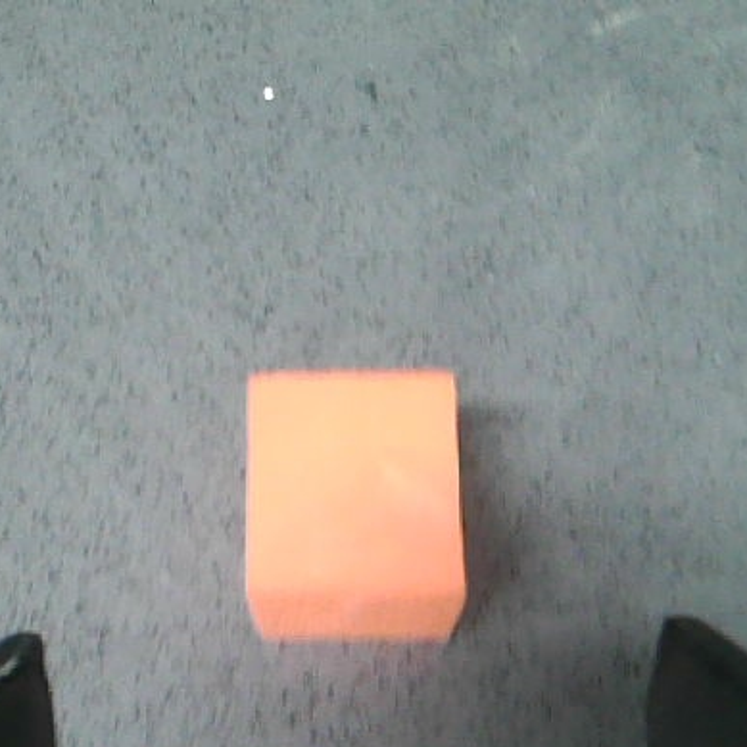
Q: What's the actual width across the orange cube at [352, 552], in metres? Roughly is fine.
A: ~0.06 meters
Q: Determine the length of the orange cube at [352, 552]. (Unit: metres) Roughly is fine.
A: ~0.08 meters
Q: Estimate how far from the lens the orange cube at [352, 552] is. (Unit: metres) Roughly is fine.
A: ~0.25 meters
